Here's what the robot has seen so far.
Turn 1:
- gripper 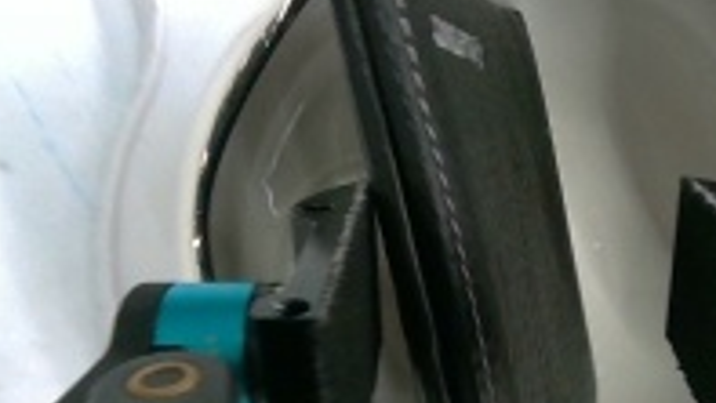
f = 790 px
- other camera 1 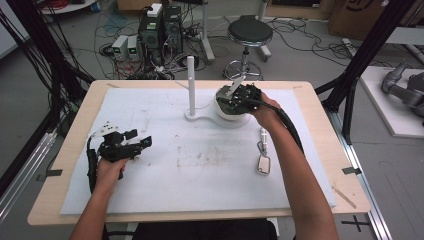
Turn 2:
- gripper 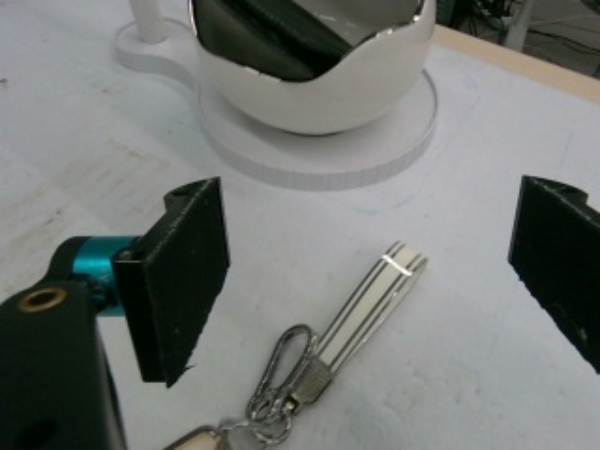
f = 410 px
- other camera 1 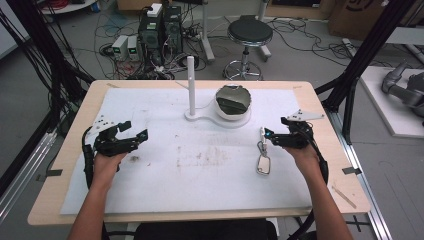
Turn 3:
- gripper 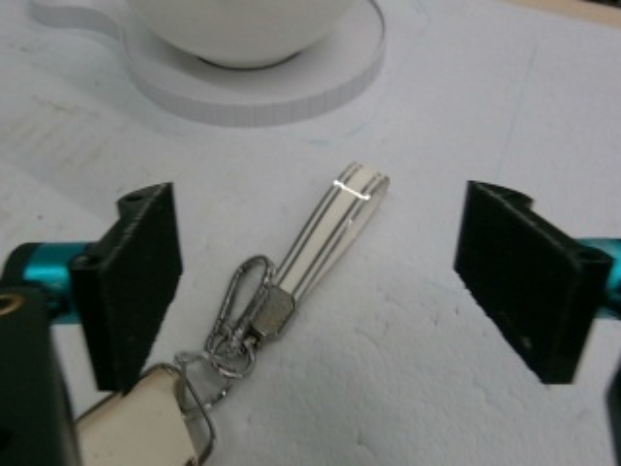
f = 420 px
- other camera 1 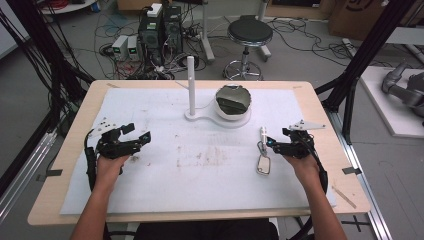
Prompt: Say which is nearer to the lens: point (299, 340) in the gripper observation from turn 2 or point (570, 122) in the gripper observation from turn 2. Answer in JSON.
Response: {"value": "point (299, 340) in the gripper observation from turn 2"}

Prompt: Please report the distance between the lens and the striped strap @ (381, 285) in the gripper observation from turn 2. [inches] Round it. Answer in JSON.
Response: {"value_in": 7}

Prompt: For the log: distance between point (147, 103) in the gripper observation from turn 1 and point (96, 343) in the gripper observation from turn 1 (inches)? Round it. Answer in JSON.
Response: {"value_in": 2}

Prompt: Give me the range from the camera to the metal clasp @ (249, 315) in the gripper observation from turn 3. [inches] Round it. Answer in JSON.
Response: {"value_in": 6}

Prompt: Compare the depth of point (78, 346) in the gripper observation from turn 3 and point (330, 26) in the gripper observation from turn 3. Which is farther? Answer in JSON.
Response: {"value": "point (330, 26) in the gripper observation from turn 3"}

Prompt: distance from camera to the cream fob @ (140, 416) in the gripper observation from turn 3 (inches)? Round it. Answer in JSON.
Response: {"value_in": 5}

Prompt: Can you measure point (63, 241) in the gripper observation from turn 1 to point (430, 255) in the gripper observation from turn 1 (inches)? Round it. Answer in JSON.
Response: {"value_in": 5}

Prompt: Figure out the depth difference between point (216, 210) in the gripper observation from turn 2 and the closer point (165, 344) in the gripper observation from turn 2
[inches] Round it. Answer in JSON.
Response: {"value_in": 1}

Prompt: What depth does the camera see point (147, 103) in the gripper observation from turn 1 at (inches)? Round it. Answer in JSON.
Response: {"value_in": 8}

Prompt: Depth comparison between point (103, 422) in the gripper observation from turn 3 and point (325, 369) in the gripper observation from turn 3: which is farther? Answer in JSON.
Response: {"value": "point (325, 369) in the gripper observation from turn 3"}

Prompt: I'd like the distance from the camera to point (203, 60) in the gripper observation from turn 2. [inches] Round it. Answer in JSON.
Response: {"value_in": 9}

